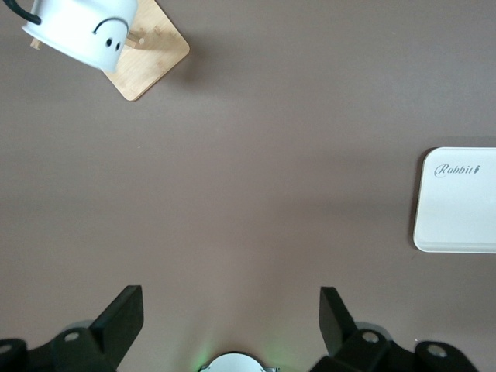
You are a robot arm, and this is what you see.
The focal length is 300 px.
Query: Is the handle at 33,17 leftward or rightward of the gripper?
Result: Left
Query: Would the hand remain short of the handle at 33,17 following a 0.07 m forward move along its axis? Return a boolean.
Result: True
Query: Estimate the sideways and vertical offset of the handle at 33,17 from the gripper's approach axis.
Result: Left 0.199 m / up 0.216 m
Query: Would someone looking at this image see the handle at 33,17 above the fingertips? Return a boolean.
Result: True
